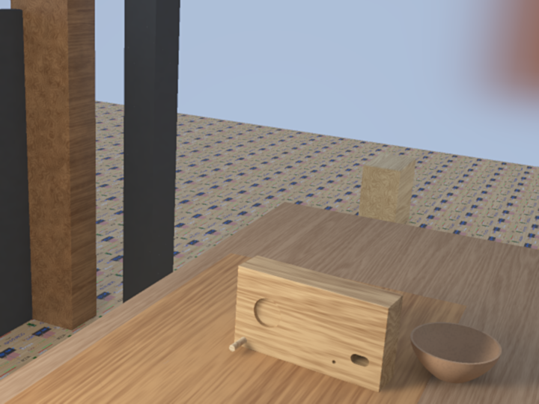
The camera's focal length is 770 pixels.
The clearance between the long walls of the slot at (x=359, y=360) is 12 millimetres.
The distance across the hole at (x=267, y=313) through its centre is 35 millimetres.
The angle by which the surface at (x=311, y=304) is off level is 90°.
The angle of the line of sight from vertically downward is 73°.
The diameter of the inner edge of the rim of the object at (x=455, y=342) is 93 millimetres.
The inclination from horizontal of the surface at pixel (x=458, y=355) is 44°.
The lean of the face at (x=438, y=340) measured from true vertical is 36°.
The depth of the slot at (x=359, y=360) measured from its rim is 16 millimetres.
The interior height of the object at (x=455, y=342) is 35 millimetres.
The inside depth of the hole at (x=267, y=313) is 6 millimetres.
